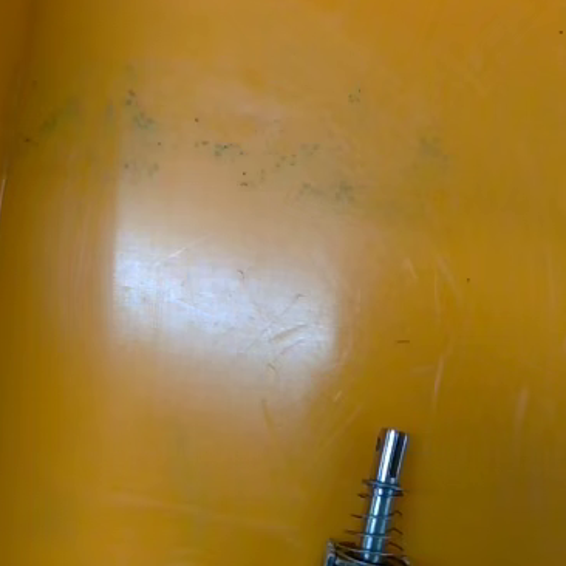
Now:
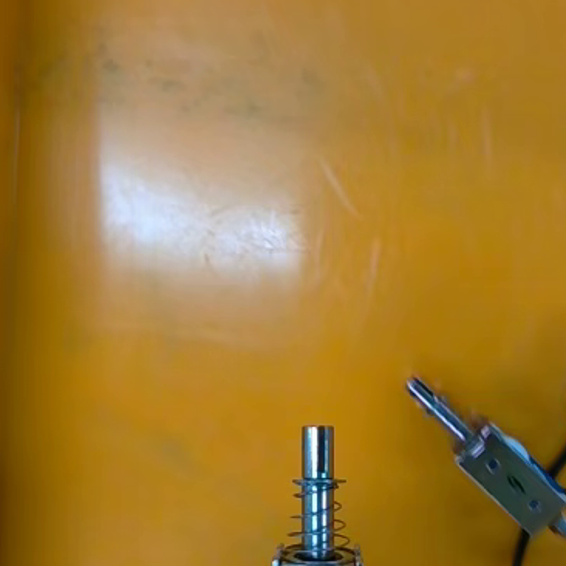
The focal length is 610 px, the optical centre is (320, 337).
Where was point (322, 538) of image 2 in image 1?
moved
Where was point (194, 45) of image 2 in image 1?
[263, 97]
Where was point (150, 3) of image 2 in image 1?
[206, 39]
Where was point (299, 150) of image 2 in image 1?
[410, 251]
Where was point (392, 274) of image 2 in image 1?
[545, 441]
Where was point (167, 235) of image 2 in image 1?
[206, 365]
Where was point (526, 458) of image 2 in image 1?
out of view
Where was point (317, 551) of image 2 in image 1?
moved
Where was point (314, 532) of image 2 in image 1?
moved
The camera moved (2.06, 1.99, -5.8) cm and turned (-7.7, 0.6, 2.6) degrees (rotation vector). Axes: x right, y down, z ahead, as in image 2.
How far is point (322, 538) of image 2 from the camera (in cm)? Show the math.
In image 1: it moved, so can't triangulate
Depth ≈ 10.1 cm
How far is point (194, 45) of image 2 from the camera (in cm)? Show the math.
In image 1: (263, 97)
Lens distortion: small
Corrected for the turn = (263, 97) rotated by (7.7, -0.6, -2.6) degrees = (239, -1)
Shift in y = -1 - 45 = -46 px
Pixels from centre = -1 - 337 = -338 px
Depth = (focal length * move down - pixels from centre * move ahead) / shift = (610 * 1.99 - (-338) * (-5.8)) / (-46) = (1213.9 - 1960.4) / (-46) = -746.5 / (-46) = 16.2 cm
